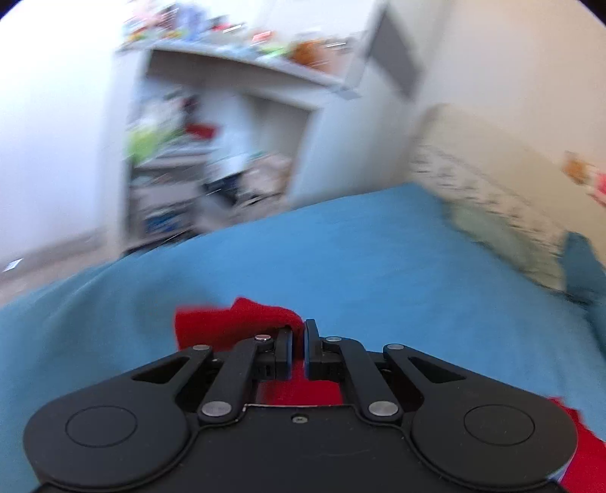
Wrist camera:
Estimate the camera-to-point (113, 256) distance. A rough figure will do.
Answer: 73 cm
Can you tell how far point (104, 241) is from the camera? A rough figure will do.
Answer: 72 cm
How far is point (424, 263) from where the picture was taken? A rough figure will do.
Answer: 55 cm
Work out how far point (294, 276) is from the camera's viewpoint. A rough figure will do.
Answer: 35 cm
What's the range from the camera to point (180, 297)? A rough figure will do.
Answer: 26 cm
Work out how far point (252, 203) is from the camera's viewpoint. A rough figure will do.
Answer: 86 cm
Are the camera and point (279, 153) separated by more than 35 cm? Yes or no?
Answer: yes
